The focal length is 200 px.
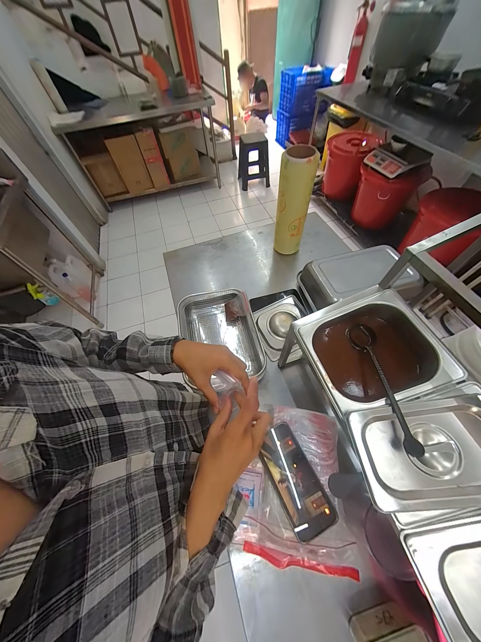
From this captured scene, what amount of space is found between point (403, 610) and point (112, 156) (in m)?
3.097

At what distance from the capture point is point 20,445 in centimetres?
14.1

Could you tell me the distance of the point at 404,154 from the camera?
58.13 inches

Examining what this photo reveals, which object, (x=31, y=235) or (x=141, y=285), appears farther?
(x=141, y=285)

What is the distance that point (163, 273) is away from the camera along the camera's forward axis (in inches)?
77.31

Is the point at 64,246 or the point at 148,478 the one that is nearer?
the point at 148,478

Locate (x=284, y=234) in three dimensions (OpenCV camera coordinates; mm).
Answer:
(154, -303, 715)

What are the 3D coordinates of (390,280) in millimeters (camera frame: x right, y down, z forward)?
(250, -68, 341)

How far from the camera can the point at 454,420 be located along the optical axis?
0.256 m

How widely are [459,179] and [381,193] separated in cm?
56.4

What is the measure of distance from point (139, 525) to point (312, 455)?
327mm

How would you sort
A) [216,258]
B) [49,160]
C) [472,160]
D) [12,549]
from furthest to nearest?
[49,160] > [472,160] > [216,258] > [12,549]

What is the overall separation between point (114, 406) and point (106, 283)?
6.754ft

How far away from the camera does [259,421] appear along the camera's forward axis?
305 millimetres

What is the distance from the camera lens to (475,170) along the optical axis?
1.469 meters

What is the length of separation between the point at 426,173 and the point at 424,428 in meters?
1.966

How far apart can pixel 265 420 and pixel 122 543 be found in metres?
0.197

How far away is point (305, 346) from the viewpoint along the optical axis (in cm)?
35.0

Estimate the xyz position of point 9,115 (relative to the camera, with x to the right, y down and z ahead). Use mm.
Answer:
(-1542, -1373, 1362)

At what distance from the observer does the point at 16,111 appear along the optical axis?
1425 millimetres

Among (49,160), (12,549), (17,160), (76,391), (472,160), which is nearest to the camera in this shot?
(12,549)

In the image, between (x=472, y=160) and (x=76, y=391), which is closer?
(x=76, y=391)

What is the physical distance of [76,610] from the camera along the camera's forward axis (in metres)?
0.129
